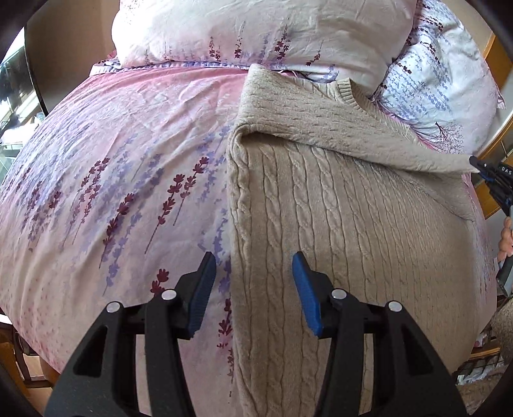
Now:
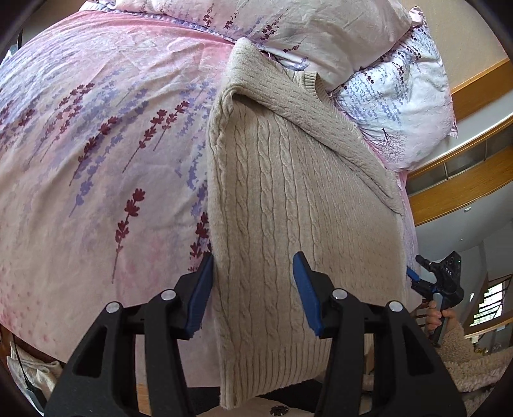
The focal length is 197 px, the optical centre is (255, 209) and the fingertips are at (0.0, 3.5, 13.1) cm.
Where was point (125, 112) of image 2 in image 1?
[140, 186]
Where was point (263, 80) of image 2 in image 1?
[278, 106]
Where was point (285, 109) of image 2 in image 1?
[310, 134]
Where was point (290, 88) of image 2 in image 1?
[315, 106]
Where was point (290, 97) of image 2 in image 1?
[315, 119]
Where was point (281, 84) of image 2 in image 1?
[303, 104]
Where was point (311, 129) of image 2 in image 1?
[350, 149]
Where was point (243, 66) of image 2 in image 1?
[251, 98]
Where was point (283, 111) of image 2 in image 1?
[307, 138]
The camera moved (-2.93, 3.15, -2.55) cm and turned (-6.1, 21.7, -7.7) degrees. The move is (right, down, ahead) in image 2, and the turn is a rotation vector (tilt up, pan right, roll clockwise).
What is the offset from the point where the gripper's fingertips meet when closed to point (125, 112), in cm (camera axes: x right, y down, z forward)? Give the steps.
Match in image 1: (140, 186)
Lens distortion: too large to triangulate
Estimated depth ~ 12.1 cm
Right of the camera ~ -10.7 cm
Down from the camera ~ -8.0 cm
Offset = (right, down, depth) - fingertips = (-10.7, -8.0, 12.1) - (0.0, 3.5, 13.1) = (-10.7, -11.5, -1.0) cm
If I closed now, would that point be between the fingertips? no
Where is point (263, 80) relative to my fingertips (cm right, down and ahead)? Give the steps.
Match in image 1: (278, 106)
Lens distortion: too large to triangulate
Estimated depth ~ 21.8 cm
Right of the camera ~ 1.0 cm
Down from the camera ~ -16.9 cm
Offset = (right, down, depth) - fingertips = (1.0, -16.9, 21.8) - (0.0, 3.5, 13.1) = (1.0, -20.4, 8.7) cm
If I closed now, would that point be between the fingertips? no
